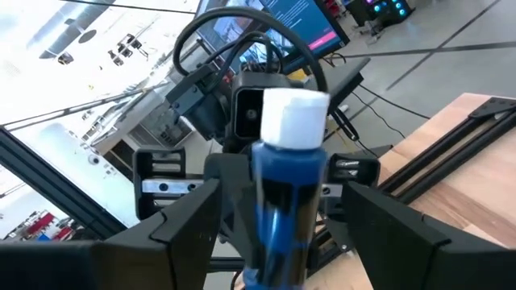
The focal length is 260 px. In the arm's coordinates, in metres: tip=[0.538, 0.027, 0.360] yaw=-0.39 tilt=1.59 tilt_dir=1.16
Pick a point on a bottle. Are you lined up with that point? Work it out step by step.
Bottle: pixel (288, 185)
Spot straight below the gripper: (283, 190)
Gap right in the image ~ 0.005 m
Gap up in the image ~ -0.006 m
Image right, in the arm's axes = (cos(yaw), sin(yaw)) = (cos(-0.39), sin(-0.39)) = (0.925, -0.380)
Image up, in the arm's axes = (-sin(yaw), cos(yaw)) = (0.380, 0.925)
Move = gap right * image right + gap up * image up = 0.005 * (0.925, -0.380) + (-0.006) * (0.380, 0.925) = (0.002, -0.007) m
Goal = tip + move = (0.538, 0.027) + (0.002, -0.007) = (0.540, 0.020) m
Length of the move = sqrt(0.002**2 + (-0.007)**2) = 0.007 m
Lined up (within 0.02 m)? 0.007 < 0.02, so yes
